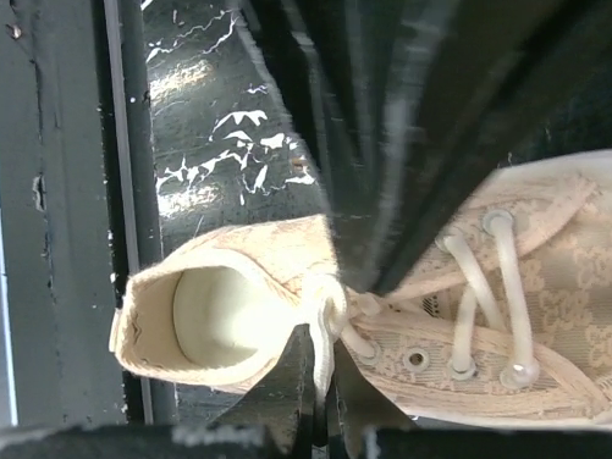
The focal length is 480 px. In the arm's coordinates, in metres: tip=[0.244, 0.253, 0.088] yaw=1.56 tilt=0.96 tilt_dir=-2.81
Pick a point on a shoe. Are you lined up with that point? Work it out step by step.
Shoe: at (556, 308)
Spot straight below the gripper: (398, 326)
Offset right in the picture ~ 0.067 m
Offset up in the picture ~ 0.010 m
Picture right, in the arm's axes = (cos(yaw), sin(yaw)) = (cos(1.56), sin(1.56)) = (0.011, 1.000)
Picture up, in the arm's axes = (-sin(yaw), cos(yaw)) = (-1.000, 0.011)
Move = offset right * picture right + offset up * picture up = 0.067 * (0.011, 1.000) + 0.010 * (-1.000, 0.011) = (-0.009, 0.067) m
Target = tip + move = (0.244, 0.253) + (-0.009, 0.067) = (0.235, 0.320) m
Distance to move = sqrt((-0.009)**2 + 0.067**2) = 0.068 m
Lined up (within 0.02 m)? 0.068 >= 0.02, so no
